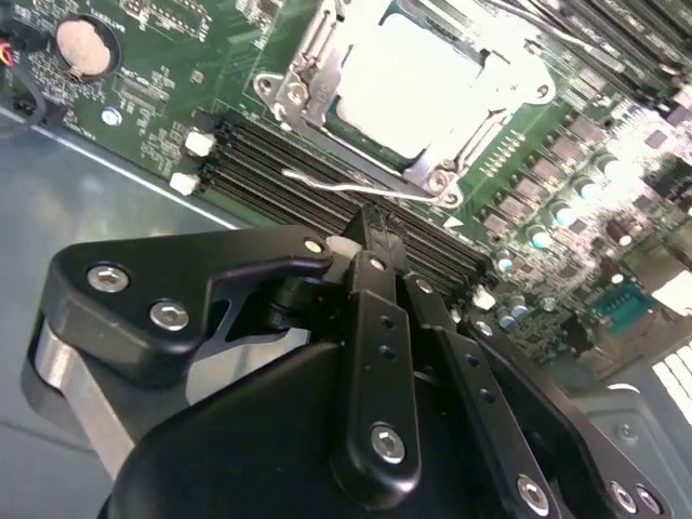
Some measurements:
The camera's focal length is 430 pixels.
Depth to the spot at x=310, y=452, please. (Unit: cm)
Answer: 6 cm
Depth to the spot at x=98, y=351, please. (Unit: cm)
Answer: 7 cm
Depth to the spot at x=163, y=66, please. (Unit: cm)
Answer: 17 cm
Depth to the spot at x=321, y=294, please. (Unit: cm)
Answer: 11 cm
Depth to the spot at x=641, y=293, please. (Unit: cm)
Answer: 21 cm
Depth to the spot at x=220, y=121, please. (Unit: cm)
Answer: 17 cm
